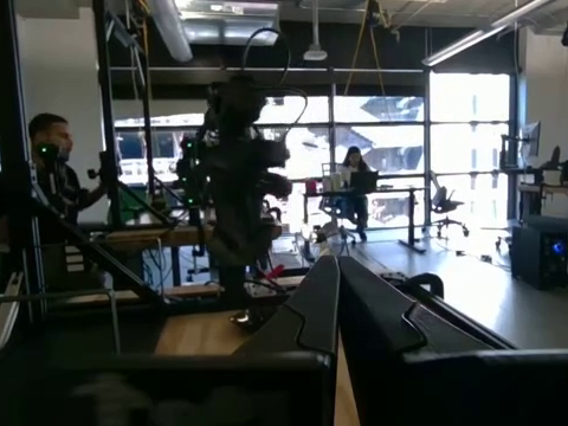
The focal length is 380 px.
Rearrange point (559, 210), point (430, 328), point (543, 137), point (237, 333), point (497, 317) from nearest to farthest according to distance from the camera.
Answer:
point (430, 328), point (237, 333), point (497, 317), point (559, 210), point (543, 137)

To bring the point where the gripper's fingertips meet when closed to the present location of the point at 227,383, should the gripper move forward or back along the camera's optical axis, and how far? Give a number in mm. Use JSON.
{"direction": "back", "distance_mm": 74}

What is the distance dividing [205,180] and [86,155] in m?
3.63

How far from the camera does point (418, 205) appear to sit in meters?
4.89

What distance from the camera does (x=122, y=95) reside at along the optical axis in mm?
4324

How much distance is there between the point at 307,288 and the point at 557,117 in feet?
17.87

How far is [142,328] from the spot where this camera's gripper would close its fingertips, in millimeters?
674

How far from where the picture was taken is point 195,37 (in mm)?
4168

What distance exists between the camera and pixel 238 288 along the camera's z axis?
0.77m

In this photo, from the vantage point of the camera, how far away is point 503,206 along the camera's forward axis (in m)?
4.70

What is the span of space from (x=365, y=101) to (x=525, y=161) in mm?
1966

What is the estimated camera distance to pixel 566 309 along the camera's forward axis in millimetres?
2718

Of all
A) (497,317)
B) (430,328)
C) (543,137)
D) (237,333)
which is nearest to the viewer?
(430,328)

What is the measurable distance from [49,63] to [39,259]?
3.75m

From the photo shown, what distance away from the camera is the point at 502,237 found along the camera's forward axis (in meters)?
4.40

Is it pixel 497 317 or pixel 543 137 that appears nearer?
pixel 497 317

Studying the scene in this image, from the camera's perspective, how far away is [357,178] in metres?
4.30

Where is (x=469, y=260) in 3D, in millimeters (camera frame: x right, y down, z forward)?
(2030, 523, 4096)

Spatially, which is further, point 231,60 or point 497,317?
point 231,60

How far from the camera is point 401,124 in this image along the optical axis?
468.3 cm

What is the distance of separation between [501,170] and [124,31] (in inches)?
165.68

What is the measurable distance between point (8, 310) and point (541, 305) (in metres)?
3.26

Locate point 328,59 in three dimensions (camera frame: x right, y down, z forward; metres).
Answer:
(0.534, -1.827, 4.551)

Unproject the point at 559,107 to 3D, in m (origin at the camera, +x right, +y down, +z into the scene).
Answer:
(3.255, -1.254, 4.317)

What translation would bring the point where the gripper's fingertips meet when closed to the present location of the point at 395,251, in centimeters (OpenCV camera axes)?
(137.2, 45.6, 459.6)

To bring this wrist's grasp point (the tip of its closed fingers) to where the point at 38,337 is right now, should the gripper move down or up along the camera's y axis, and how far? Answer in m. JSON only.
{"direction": "down", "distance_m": 0.195}
